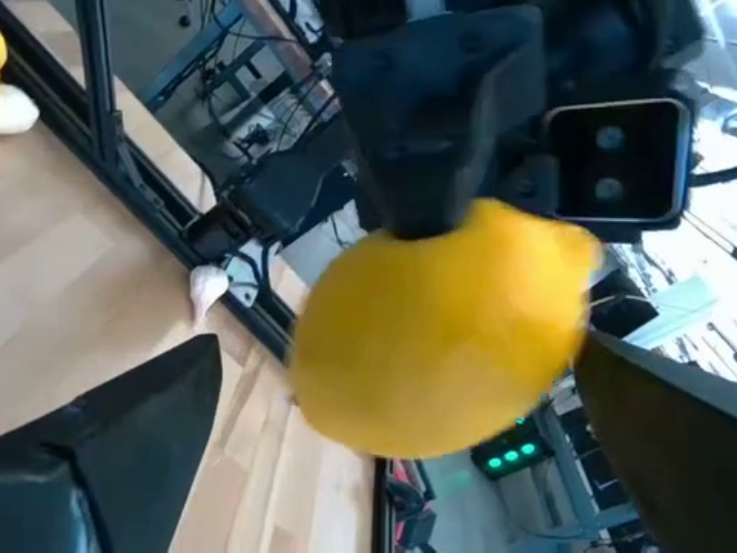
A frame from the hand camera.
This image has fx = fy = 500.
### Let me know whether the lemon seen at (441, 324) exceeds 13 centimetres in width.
No

